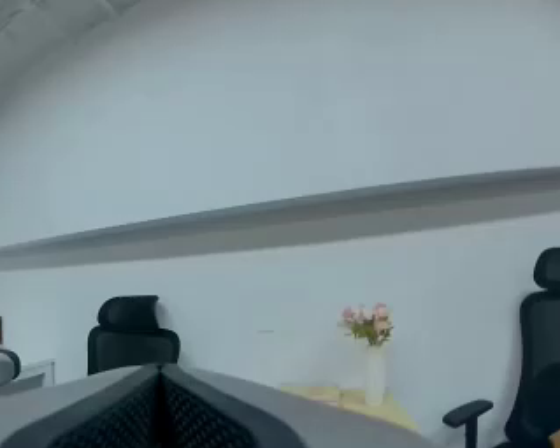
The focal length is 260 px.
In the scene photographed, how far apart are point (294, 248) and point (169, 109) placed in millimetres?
884

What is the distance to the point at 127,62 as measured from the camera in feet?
4.21

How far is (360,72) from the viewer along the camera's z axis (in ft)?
3.77

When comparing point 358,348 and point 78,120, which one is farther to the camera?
point 78,120

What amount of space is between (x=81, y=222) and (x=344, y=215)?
125.7 centimetres

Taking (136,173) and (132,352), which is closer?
(132,352)

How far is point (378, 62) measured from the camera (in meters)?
1.16

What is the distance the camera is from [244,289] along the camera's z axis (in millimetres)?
1136

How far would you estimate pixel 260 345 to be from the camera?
3.549 ft

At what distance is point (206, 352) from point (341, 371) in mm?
574

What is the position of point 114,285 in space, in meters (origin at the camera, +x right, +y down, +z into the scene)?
(-0.831, 0.326, 1.161)

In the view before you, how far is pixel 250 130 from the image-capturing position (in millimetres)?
1117

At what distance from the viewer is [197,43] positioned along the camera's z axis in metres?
1.26

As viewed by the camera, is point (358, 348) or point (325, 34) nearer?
point (358, 348)

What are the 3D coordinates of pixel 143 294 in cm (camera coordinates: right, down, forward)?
(-64.9, 35.2, 114.7)

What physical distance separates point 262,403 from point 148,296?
1213 millimetres

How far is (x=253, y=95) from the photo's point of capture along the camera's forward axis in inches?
45.45

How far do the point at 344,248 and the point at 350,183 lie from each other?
0.890ft

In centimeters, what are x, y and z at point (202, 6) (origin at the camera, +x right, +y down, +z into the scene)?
(-34.3, -132.4, 133.1)

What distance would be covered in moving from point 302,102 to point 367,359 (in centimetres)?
100.2

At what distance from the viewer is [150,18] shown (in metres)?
1.36
